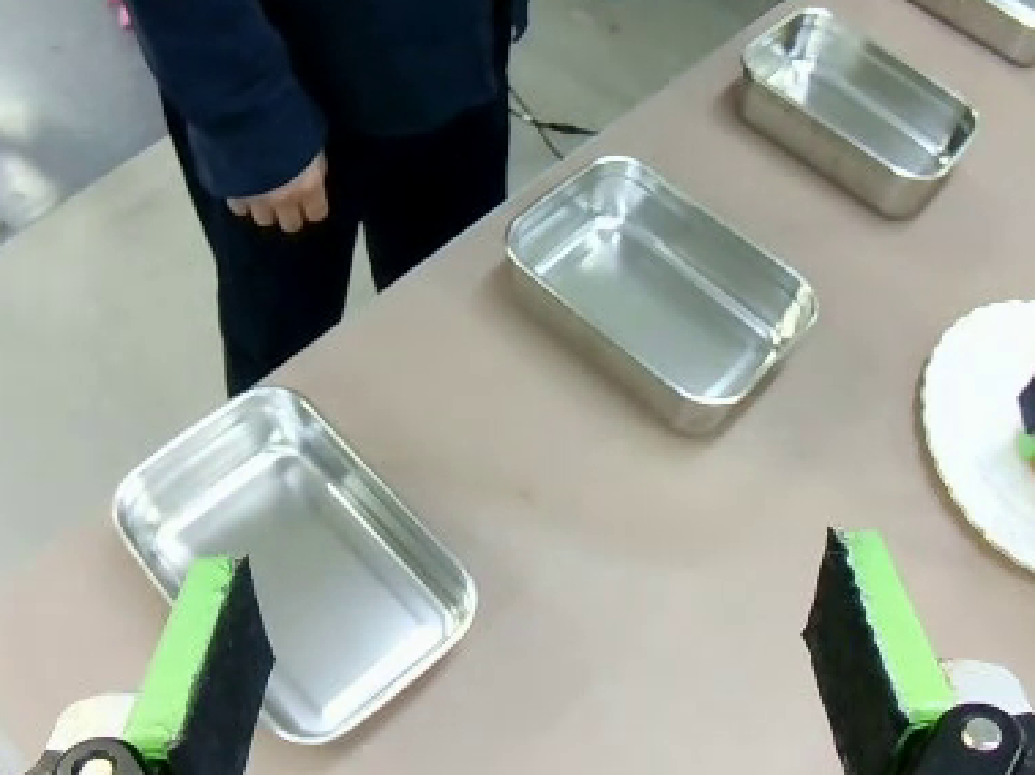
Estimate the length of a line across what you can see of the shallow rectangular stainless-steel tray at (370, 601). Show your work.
Actual span ~ 19.2 cm
Edges: (193, 430), (401, 690)
Span in the image = sqrt((401 - 193)**2 + (690 - 430)**2) = 333 px
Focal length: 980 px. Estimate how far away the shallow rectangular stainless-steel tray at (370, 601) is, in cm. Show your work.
Depth = focal length * actual span / span in the image = 980 * 19.2 / 333 = 56.5 cm
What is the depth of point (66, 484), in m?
1.552
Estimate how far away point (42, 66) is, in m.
2.156
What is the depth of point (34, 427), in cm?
161.7
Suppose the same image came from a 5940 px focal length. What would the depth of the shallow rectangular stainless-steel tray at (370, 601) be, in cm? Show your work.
Depth = focal length * actual span / span in the image = 5940 * 19.2 / 333 = 342.5 cm
